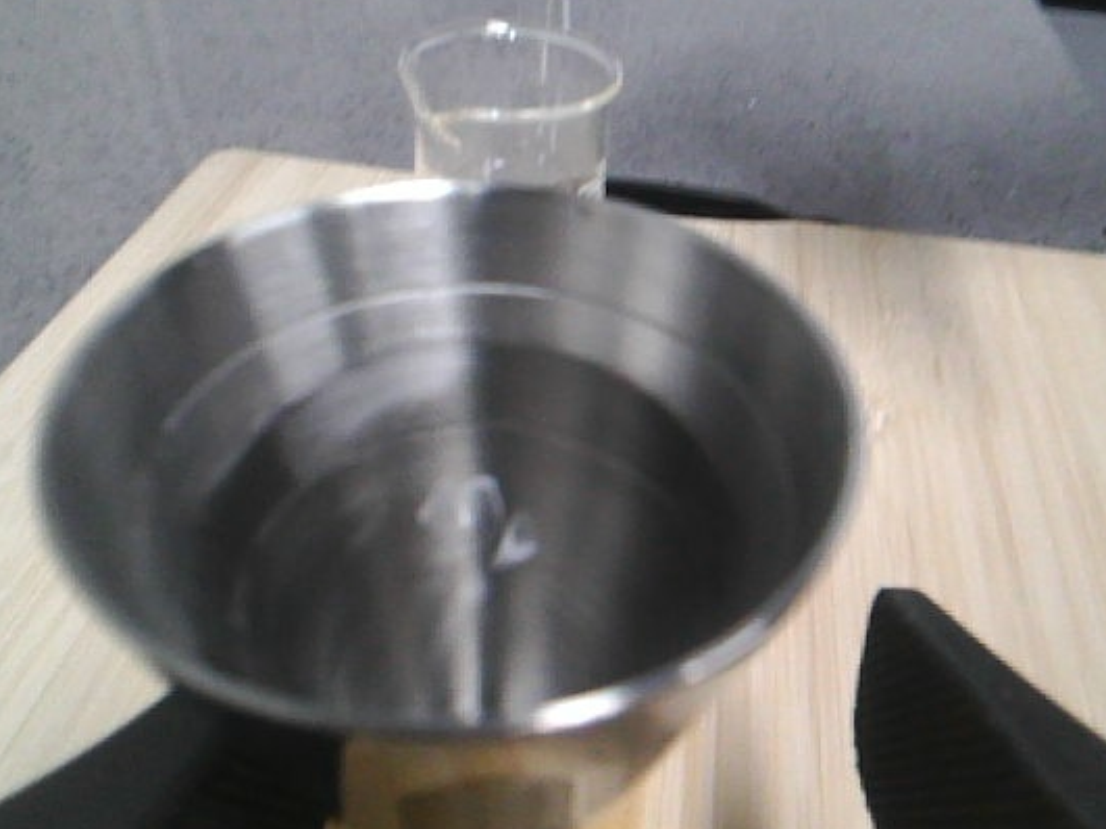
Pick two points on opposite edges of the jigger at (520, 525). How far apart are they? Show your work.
Real size ~ 5.1 cm
Edge pixels: (215, 240), (705, 698)
Size in pixels = sqrt((705 - 215)**2 + (698 - 240)**2) = 671 px
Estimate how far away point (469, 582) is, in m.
0.116
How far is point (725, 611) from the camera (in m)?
0.097
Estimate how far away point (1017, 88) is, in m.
0.438
